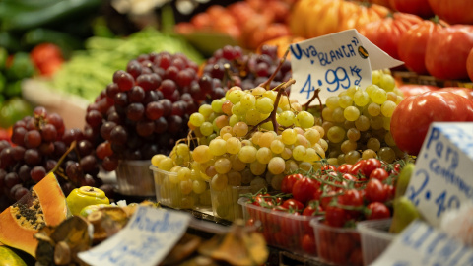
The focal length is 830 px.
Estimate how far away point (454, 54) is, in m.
1.09
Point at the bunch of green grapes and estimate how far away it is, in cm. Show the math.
Position in the image: (362, 121)
Edge pixels: (339, 164), (388, 72)
Apparent span = sqrt((388 - 339)^2 + (164 - 72)^2) = 104 px
Physical span: about 12.0 cm
Distance from the camera = focal length * physical span / apparent span = 830 * 12.0 / 104 = 95.8 cm
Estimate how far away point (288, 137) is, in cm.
88.3
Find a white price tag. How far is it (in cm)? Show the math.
Position in the image: (334, 64)
Edge pixels: (293, 75), (401, 61)
Apparent span = sqrt((401 - 293)^2 + (75 - 61)^2) = 109 px
Physical span: about 13.4 cm
Distance from the camera = focal length * physical span / apparent span = 830 * 13.4 / 109 = 102.0 cm
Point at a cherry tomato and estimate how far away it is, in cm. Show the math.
Position in the image: (304, 189)
Edge pixels: (294, 198), (316, 180)
Apparent span = sqrt((316 - 294)^2 + (198 - 180)^2) = 28 px
Physical span: about 2.9 cm
Distance from the camera = focal length * physical span / apparent span = 830 * 2.9 / 28 = 86.0 cm
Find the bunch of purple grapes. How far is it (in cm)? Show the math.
Position in the image: (145, 108)
Edge pixels: (97, 156), (191, 61)
Apparent span = sqrt((191 - 97)^2 + (156 - 61)^2) = 134 px
Physical span: about 18.0 cm
Distance from the camera = focal length * physical span / apparent span = 830 * 18.0 / 134 = 111.5 cm
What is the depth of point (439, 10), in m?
1.19
